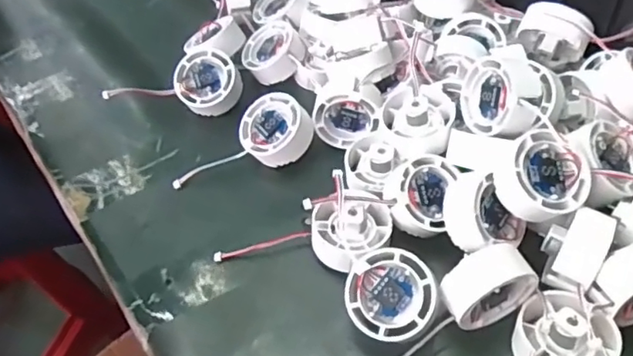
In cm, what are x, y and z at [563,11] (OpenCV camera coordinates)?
(18.8, -12.7, 43.9)

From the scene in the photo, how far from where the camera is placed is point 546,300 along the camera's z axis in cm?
35.1

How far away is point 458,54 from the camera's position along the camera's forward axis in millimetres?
470

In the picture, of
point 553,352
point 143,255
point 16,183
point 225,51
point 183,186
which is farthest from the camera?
point 16,183

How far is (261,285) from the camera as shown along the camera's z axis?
394 mm

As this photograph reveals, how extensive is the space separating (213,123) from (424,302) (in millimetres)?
254

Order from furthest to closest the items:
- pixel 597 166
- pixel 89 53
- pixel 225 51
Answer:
pixel 89 53 > pixel 225 51 > pixel 597 166

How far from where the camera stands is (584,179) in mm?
359

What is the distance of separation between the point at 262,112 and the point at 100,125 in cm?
15.9

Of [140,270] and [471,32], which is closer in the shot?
[140,270]

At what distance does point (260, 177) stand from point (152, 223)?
89 mm

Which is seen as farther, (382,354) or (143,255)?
(143,255)

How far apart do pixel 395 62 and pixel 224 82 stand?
0.478ft

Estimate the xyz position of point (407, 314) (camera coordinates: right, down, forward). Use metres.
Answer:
(0.054, 0.081, 0.345)

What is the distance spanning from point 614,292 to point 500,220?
0.075 metres

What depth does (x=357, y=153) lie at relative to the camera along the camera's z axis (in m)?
0.442

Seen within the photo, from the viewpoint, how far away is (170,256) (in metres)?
0.409

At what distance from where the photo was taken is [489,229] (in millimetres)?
364

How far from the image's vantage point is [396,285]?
348 millimetres

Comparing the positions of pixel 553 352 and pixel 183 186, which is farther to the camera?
pixel 183 186

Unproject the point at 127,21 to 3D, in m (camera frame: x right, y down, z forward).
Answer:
(-0.197, -0.164, 0.597)

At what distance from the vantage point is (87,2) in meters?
0.635

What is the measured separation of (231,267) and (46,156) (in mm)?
191
